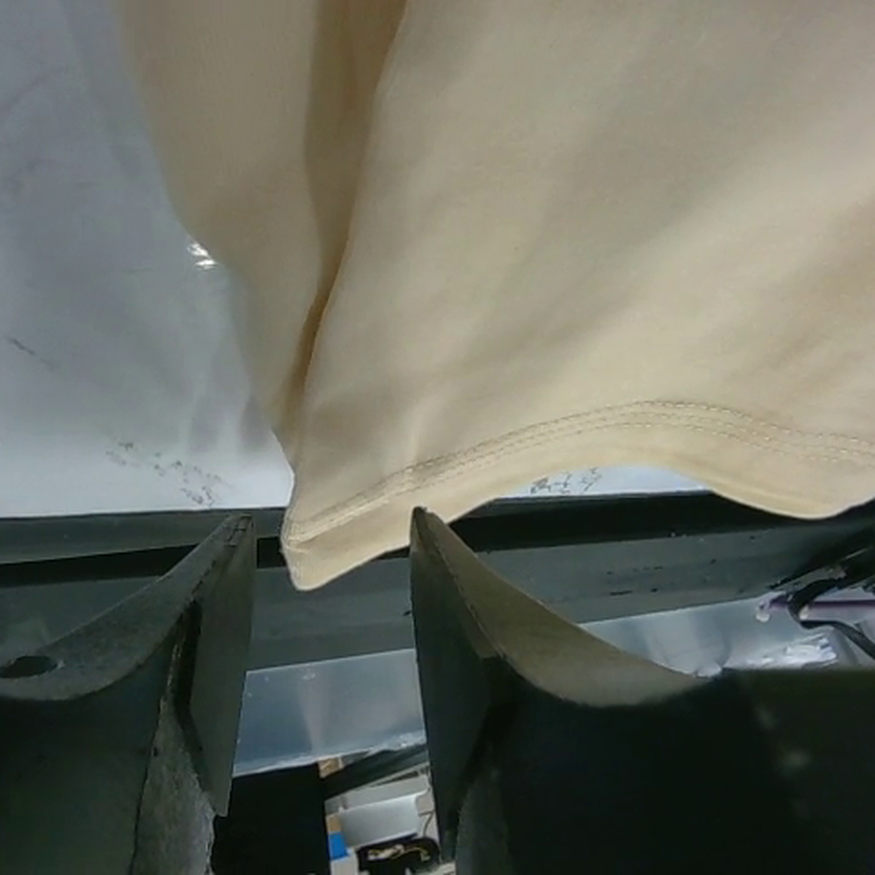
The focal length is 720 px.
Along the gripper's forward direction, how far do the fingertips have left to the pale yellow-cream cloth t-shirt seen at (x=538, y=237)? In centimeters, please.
1.1 centimeters
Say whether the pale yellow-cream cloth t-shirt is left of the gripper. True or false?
False
